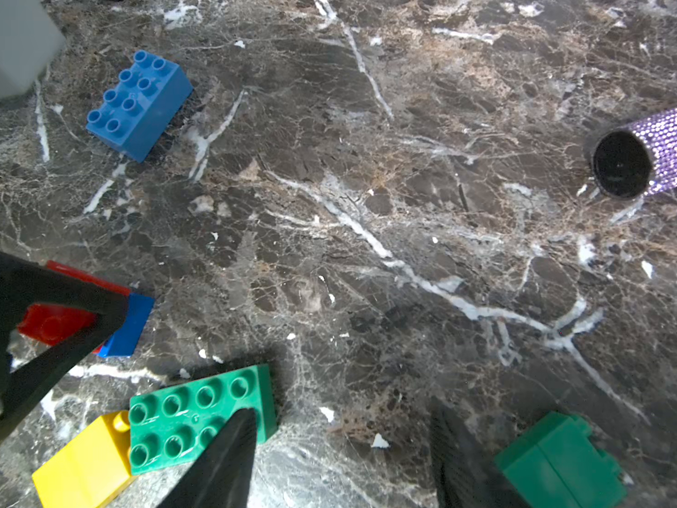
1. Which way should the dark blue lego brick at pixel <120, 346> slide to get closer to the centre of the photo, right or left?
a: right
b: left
a
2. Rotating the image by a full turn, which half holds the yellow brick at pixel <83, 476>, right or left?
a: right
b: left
b
